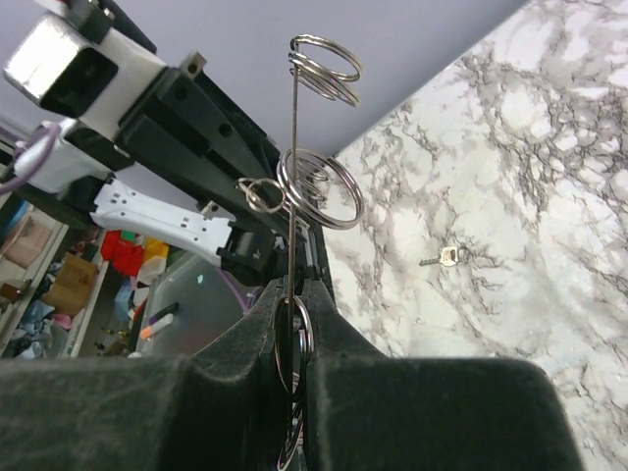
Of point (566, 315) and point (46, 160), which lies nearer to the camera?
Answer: Point (566, 315)
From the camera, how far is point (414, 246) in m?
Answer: 0.524 meters
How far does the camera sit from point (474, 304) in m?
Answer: 0.425 meters
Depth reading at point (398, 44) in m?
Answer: 0.687 meters
